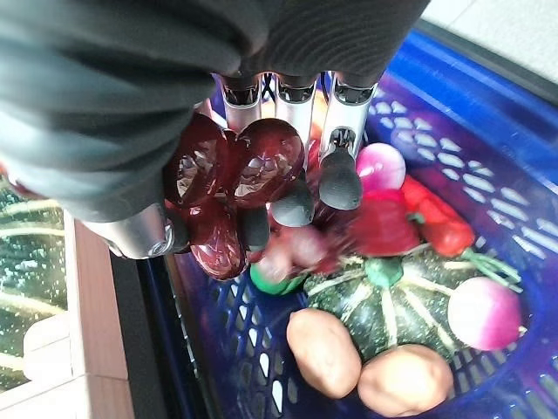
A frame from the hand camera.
In this photo, does the point at column 343, row 20 lie less than 11 cm from the point the shot was taken from? Return a boolean.

True

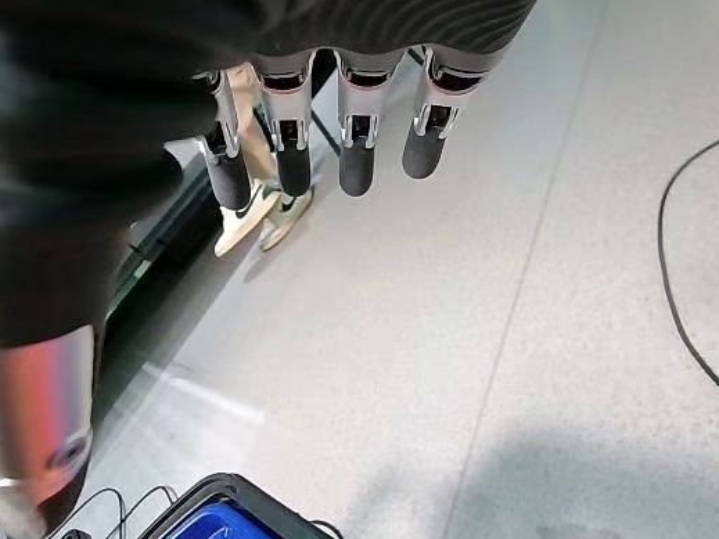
In this photo, does the point at column 58, row 29 lie less than 2 cm from the point the shot was taken from? Return a boolean.

False

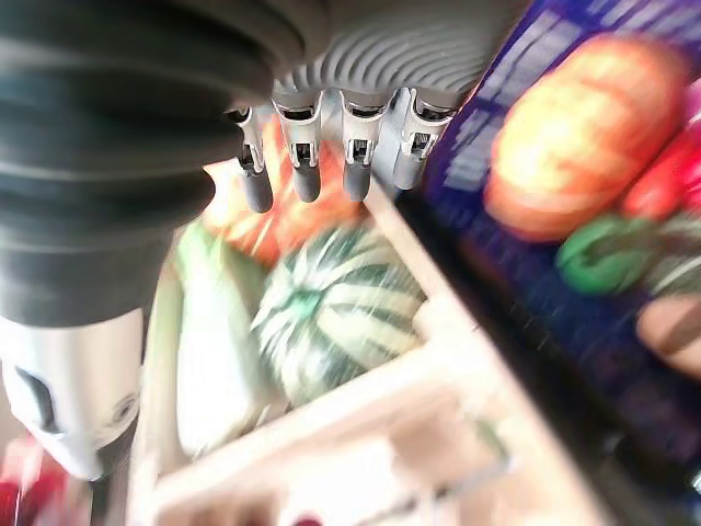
In this photo, does the point at column 277, row 107 lie less than 9.7 cm from the point the shot was taken from? Return a boolean.

False

